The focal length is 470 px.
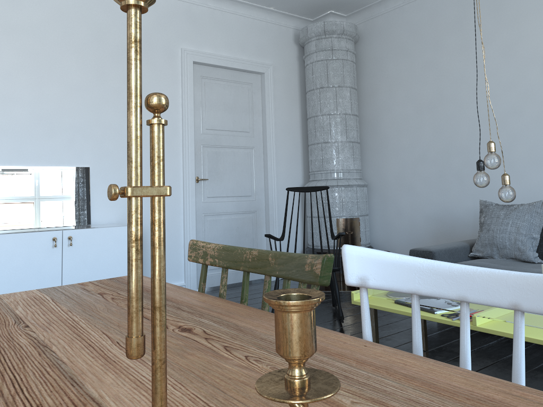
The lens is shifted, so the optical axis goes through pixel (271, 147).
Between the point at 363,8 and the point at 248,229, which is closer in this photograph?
the point at 248,229

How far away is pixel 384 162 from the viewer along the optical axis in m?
5.31

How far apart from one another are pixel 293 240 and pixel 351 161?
1.14 m

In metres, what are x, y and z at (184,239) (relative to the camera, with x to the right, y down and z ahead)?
(-0.85, 0.90, 4.58)

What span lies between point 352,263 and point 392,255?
0.20 ft

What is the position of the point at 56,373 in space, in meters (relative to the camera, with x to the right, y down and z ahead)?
(-0.27, 0.28, 0.58)

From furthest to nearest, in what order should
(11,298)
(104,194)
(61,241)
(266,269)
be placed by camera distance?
(104,194)
(61,241)
(11,298)
(266,269)

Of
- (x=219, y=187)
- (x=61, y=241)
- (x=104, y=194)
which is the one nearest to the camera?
(x=61, y=241)

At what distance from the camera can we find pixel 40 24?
158 inches

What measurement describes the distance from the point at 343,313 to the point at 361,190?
1836 millimetres

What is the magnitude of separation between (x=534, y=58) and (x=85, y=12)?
4.01 m

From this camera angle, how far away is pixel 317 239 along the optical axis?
16.9ft

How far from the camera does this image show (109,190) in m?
0.34

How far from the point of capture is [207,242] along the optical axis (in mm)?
1091

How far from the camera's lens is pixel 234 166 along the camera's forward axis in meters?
5.10

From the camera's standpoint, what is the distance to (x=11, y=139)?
3.78 meters

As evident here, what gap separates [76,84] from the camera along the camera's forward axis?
13.6 feet

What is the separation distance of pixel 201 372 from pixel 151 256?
0.93 feet

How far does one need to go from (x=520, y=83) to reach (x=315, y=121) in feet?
6.87

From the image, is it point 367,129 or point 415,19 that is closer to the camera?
point 415,19

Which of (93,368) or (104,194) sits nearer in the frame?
(93,368)

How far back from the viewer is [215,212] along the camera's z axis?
4.90m

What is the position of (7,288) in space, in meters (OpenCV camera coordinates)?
(-1.79, 0.96, 3.17)
